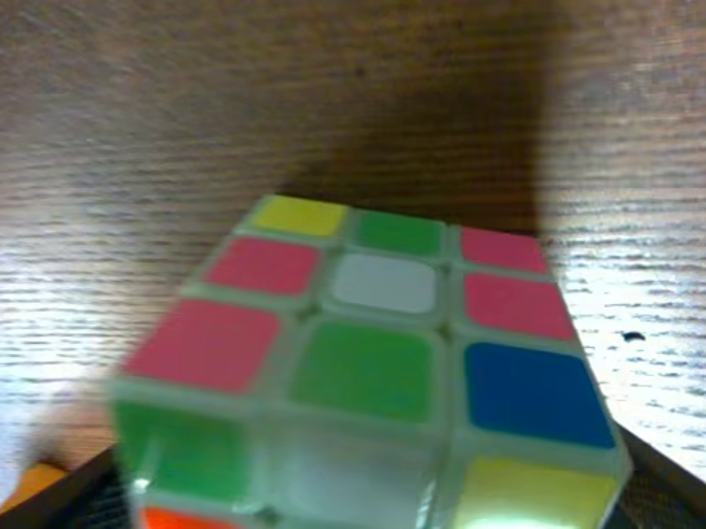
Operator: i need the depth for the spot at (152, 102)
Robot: Around 9.4 centimetres.
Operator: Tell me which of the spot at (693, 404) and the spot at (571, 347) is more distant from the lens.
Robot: The spot at (693, 404).
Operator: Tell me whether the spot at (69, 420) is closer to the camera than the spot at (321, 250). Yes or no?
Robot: No.
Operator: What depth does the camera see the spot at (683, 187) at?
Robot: Around 8.5 centimetres.
